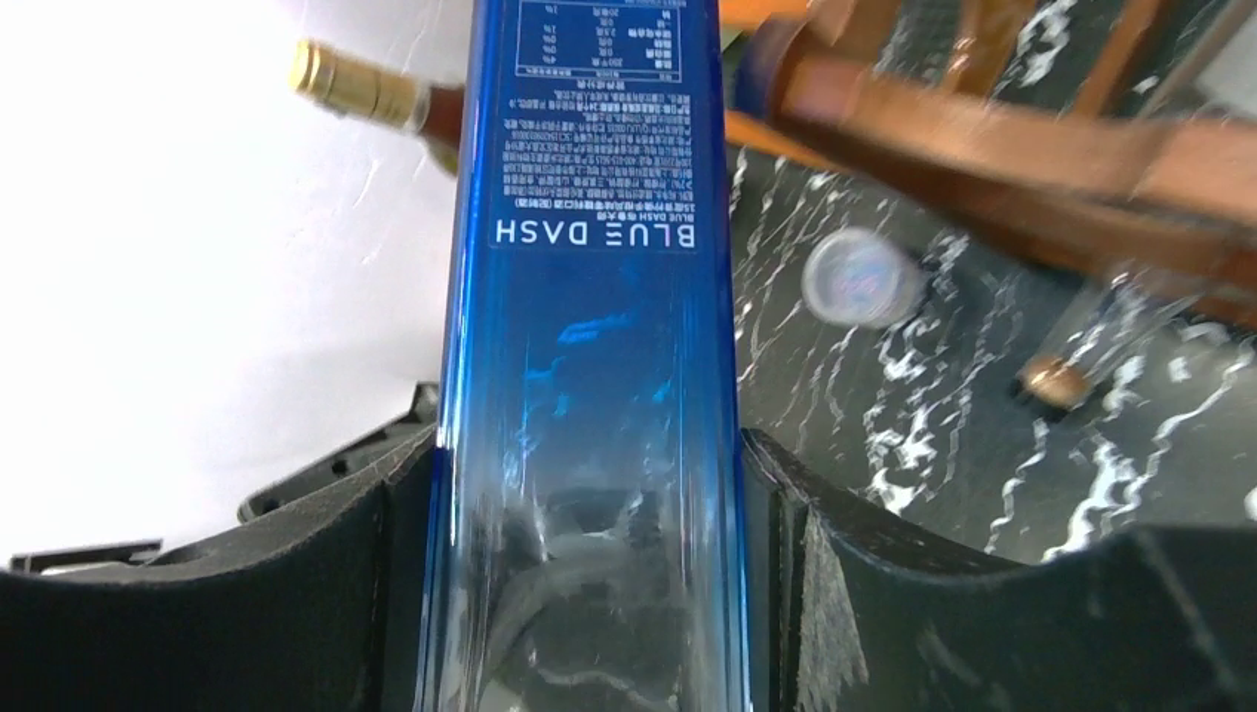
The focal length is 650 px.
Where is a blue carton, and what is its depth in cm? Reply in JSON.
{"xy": [587, 601], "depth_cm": 11.5}
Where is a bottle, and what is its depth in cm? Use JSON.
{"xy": [359, 89], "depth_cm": 36.0}
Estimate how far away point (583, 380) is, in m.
0.126
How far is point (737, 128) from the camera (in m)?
0.501
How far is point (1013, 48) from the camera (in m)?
0.380
